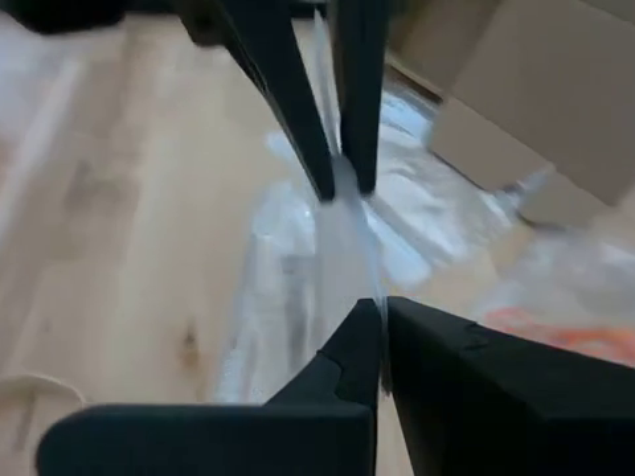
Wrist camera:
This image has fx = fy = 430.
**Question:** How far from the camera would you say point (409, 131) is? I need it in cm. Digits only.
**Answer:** 35.1

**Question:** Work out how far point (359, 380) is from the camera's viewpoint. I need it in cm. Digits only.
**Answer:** 6.3

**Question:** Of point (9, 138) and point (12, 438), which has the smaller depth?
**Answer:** point (12, 438)

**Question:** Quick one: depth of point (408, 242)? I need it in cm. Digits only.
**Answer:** 27.4

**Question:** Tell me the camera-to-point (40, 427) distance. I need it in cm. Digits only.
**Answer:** 19.2

